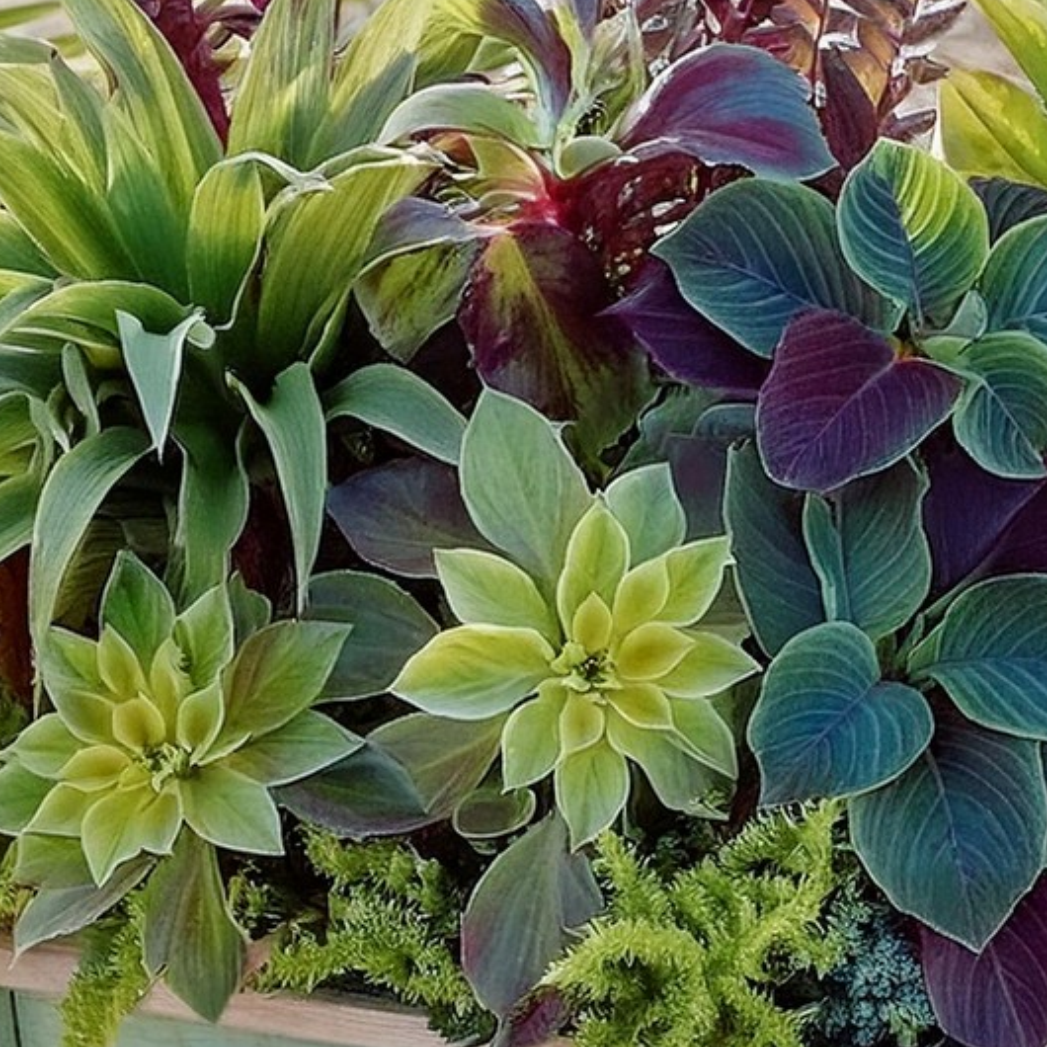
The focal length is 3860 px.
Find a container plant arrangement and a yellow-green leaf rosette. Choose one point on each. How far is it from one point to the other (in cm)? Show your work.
Container plant arrangement: at (615, 731), depth ~ 141.1 cm
Yellow-green leaf rosette: at (581, 631), depth ~ 140.4 cm
Offset in the image plane ~ 3.9 cm
Depth offset = 141.1 - 140.4 = 0.7 cm
Distance = sqrt(offset in the image plane**2 + depth offset**2) = sqrt(3.9**2 + 0.7**2) = 4.0 cm
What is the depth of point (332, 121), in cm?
150.4
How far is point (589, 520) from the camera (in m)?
1.401
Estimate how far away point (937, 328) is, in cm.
143.6
